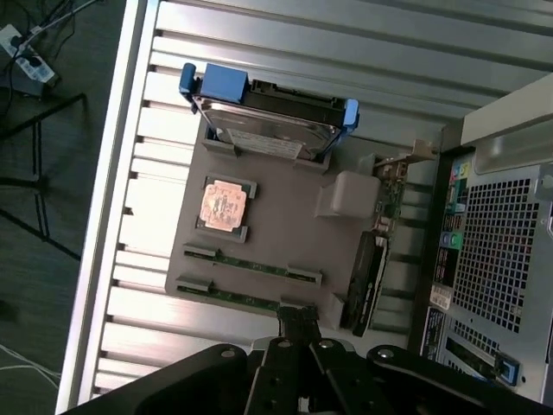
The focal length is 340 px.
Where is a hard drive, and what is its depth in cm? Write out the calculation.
Position in the image: (262, 117)
Edge pixels: (183, 95), (345, 137)
Span in pixels = sqrt((345 - 183)**2 + (137 - 95)**2) = 167 px
Physical span ~ 11.3 cm
Distance from the camera = focal length * physical span / span in pixels = 340 * 11.3 / 167 = 23.0 cm
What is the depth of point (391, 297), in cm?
37.1
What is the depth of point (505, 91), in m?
0.374
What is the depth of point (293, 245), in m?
0.362
